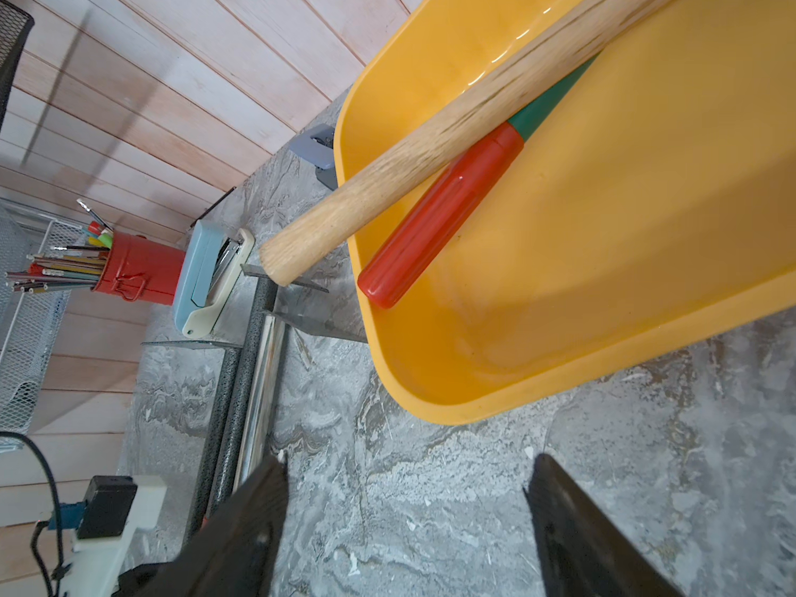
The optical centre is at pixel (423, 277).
Determine the vector, in inches, from the camera's origin to the red grip, with components along x right, y down, z forward. (0.5, -1.1, 7.4)
